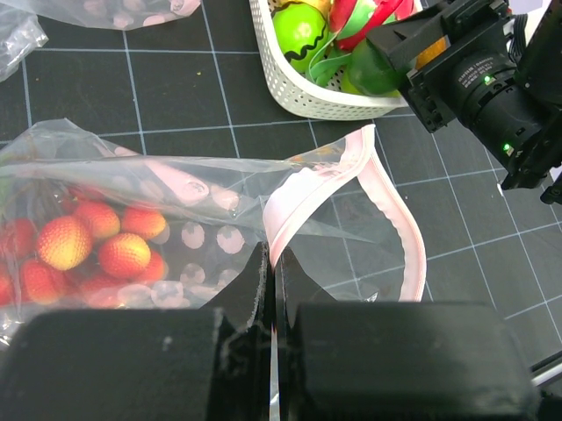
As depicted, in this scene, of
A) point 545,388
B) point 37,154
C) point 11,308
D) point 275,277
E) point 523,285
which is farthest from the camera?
point 523,285

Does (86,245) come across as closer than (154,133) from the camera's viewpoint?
Yes

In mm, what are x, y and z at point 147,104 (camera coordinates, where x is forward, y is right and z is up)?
(393, -154, 123)

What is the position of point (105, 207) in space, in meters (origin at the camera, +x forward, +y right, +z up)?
(0.336, -0.172, 0.005)

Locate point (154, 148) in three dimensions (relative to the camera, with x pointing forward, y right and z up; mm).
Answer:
(381, -142, 71)

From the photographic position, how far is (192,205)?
0.367 metres

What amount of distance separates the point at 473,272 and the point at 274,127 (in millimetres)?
344

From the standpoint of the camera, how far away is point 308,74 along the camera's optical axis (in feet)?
1.399

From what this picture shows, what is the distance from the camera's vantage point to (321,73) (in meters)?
0.441

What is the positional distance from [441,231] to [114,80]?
0.462m

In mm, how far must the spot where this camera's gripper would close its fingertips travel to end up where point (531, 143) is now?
209

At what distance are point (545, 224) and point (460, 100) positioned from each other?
0.417 meters

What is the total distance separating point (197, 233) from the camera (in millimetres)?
368

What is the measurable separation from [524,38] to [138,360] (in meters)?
0.362

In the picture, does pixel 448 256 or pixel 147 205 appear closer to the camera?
pixel 147 205

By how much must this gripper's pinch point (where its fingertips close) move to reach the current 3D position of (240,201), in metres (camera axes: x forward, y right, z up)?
(0.238, -0.043, 0.031)

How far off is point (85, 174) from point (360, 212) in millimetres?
317

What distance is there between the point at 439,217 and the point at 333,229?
17.3cm

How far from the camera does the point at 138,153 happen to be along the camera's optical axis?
37.3 cm

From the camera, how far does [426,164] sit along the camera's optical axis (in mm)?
512

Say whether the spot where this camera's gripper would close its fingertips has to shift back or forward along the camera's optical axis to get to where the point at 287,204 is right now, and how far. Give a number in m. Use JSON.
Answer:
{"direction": "back", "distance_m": 0.020}

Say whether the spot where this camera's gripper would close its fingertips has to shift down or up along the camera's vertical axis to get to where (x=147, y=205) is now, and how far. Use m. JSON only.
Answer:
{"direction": "up", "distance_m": 0.025}

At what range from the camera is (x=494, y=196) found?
542 mm

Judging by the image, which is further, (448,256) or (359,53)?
(448,256)

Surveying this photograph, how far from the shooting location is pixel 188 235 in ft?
1.191

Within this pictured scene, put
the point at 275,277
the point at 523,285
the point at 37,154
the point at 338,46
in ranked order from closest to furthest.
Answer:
the point at 275,277 < the point at 37,154 < the point at 338,46 < the point at 523,285

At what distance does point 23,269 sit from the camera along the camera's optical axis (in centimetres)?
30.6
